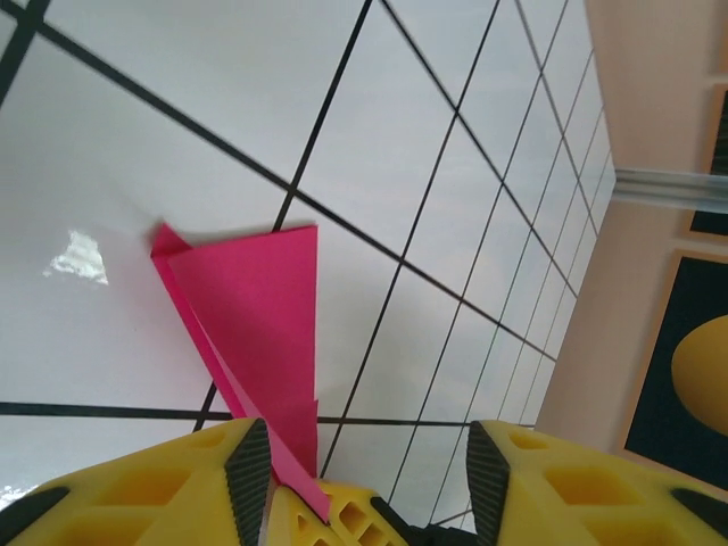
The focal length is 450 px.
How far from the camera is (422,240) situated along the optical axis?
28.3 centimetres

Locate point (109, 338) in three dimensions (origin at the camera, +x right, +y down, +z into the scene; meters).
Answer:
(-0.082, 0.020, 0.145)

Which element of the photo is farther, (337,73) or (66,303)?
(337,73)

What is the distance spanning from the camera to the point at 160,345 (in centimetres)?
16.0

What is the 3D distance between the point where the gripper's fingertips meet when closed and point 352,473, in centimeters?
21.2

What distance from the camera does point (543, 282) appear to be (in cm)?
51.3

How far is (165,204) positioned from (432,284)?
0.20m

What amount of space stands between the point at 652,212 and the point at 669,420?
321mm

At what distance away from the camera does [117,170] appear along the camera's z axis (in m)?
0.14

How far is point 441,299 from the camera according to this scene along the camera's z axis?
324 mm

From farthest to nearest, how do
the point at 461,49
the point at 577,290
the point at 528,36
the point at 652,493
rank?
the point at 577,290 → the point at 528,36 → the point at 461,49 → the point at 652,493

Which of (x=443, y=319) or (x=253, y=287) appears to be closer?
(x=253, y=287)

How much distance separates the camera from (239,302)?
0.18 m

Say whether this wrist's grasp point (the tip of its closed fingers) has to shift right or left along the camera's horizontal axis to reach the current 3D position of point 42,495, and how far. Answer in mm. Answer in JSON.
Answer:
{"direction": "left", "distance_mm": 47}

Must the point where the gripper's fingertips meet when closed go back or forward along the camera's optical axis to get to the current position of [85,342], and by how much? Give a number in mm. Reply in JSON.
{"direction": "forward", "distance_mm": 46}

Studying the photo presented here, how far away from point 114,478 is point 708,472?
0.77 metres

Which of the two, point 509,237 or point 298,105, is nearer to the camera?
point 298,105

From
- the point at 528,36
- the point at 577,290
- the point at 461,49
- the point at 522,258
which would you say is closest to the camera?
the point at 461,49

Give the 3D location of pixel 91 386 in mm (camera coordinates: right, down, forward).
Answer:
(-88, 36, 145)

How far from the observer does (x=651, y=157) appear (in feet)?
2.14

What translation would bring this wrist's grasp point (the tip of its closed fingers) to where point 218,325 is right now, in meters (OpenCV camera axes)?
(-0.057, -0.015, 0.082)

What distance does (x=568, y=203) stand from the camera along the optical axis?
519 millimetres

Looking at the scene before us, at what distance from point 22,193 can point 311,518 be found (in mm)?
160

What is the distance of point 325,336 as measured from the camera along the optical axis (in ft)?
0.76

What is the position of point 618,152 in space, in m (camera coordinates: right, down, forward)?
(0.381, -0.182, 0.664)

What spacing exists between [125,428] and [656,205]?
80.9 centimetres

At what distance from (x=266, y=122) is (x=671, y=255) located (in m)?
0.73
